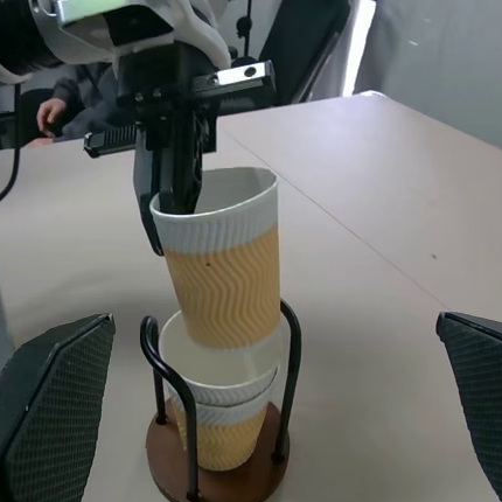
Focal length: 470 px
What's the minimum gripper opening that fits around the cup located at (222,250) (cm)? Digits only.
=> 5.4
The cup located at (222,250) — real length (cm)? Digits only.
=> 9.4
